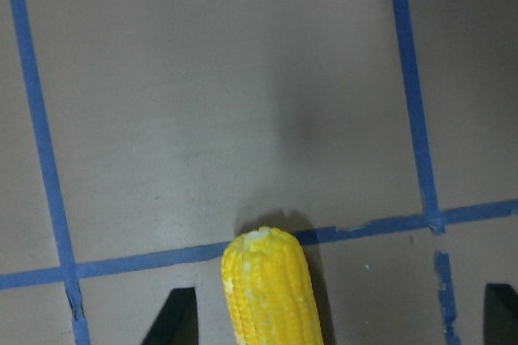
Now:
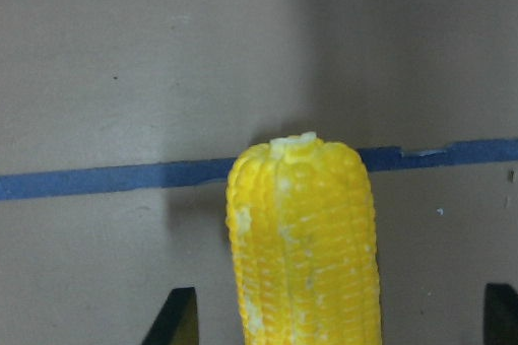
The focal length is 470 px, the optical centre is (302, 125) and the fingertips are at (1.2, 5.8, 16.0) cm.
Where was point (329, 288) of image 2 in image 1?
[279, 324]
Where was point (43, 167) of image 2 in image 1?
[119, 255]
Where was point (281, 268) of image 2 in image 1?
[250, 314]
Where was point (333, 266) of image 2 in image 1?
[279, 311]
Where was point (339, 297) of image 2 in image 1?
[286, 329]
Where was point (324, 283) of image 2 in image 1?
[275, 321]
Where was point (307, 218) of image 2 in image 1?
[261, 284]
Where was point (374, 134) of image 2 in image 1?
[317, 219]
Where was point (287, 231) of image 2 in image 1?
[251, 293]
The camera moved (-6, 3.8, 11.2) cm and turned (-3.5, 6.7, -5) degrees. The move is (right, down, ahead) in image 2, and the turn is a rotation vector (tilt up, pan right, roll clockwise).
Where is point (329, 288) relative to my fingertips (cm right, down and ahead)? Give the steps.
In image 1: (279, 324)
Lens distortion: small
Corrected for the turn = (279, 324) rotated by (3.5, -6.7, 5) degrees = (209, 288)
Shift in x = 209 - 329 = -120 px
Pixels from centre = 209 - 302 = -93 px
Depth = (focal length · move right - pixels from centre · move ahead) / shift = (470 · (-6) - (-93) · 11.2) / (-120) = (-2820 - (-1041.6)) / (-120) = -1778.4 / (-120) = 14.8 cm
Right of the camera = (x - centre x) · depth / focal length = (329 - 302) · 14.8 / 470 = 0.9 cm
Down from the camera = (y - centre y) · depth / focal length = (288 - 125) · 14.8 / 470 = 5.1 cm
From the fingertips = (right, down, depth) - fingertips = (0.9, 5.1, 14.8) - (1.2, 5.8, 16.0) = (-0.3, -0.7, -1.2) cm
Would closing now pinch that exact spot? yes
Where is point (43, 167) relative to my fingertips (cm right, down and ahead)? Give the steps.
In image 1: (119, 255)
Lens distortion: small
Corrected for the turn = (119, 255) rotated by (3.5, -6.7, 5) degrees = (46, 211)
Shift in y = 211 - 167 = 44 px
Pixels from centre = 211 - 125 = 86 px
Depth = (focal length · move down - pixels from centre · move ahead) / shift = (470 · 3.8 - 86 · 11.2) / 44 = (1786 - 963.2) / 44 = 822.8 / 44 = 18.7 cm
Right of the camera = (x - centre x) · depth / focal length = (43 - 302) · 18.7 / 470 = -10.3 cm
Down from the camera = (y - centre y) · depth / focal length = (167 - 125) · 18.7 / 470 = 1.7 cm
From the fingertips = (right, down, depth) - fingertips = (-10.3, 1.7, 18.7) - (1.2, 5.8, 16.0) = (-11.5, -4.1, 2.7) cm
Would closing now pinch that exact spot? no
